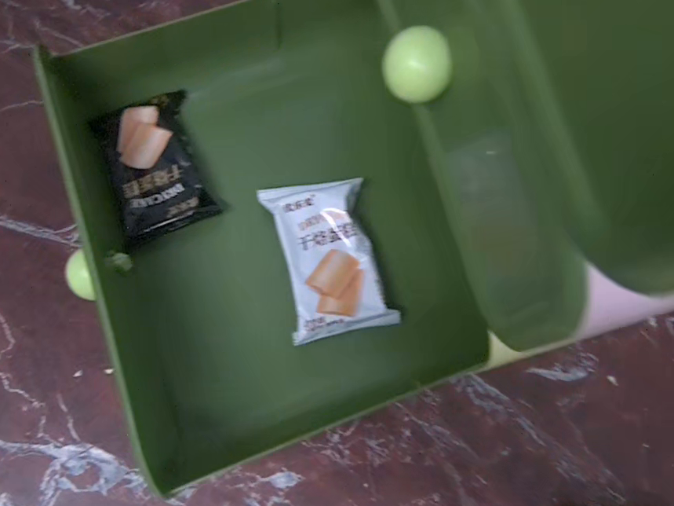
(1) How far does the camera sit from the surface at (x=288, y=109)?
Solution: Approximately 0.309 meters.
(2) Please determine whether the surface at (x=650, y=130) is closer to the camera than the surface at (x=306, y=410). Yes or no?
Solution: Yes.
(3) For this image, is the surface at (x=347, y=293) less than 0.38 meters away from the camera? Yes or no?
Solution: Yes.
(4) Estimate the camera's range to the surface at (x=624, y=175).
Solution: Approximately 0.112 meters.
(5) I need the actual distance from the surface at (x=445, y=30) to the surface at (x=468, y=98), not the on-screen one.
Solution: Approximately 0.023 meters.
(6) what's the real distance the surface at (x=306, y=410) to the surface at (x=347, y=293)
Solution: Approximately 0.058 meters.
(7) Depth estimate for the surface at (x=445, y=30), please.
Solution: Approximately 0.179 meters.
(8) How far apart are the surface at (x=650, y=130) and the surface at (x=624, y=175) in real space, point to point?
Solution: Approximately 0.012 meters.
